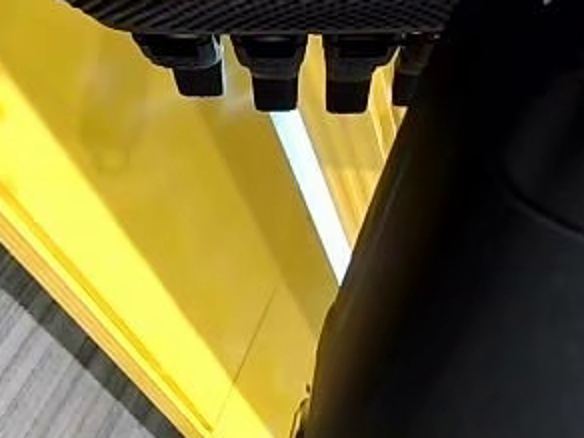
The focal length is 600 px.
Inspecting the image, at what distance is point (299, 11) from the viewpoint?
85 mm

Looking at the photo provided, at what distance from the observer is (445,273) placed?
0.054 metres

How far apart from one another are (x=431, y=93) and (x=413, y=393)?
2.9 cm

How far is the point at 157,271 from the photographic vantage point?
74.8 cm

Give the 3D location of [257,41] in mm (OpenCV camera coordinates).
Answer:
(-8, -42, 138)

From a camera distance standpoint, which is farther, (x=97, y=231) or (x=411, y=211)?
(x=97, y=231)

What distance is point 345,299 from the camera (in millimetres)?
70

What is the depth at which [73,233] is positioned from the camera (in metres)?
0.628

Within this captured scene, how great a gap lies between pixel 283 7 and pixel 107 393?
93.1cm

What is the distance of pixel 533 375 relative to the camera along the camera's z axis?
5.5cm

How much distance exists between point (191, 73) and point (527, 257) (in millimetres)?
124

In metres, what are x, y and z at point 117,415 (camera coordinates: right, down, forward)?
(-0.257, 0.286, 0.953)

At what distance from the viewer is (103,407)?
3.035 feet

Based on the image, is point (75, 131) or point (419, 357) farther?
point (75, 131)

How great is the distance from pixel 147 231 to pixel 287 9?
66.3cm

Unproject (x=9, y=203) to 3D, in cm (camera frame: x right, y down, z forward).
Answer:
(-25.4, -1.6, 56.1)

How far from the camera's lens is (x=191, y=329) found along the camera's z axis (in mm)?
819

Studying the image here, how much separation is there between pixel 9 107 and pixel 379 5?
1.779ft

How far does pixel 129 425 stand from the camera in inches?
38.52
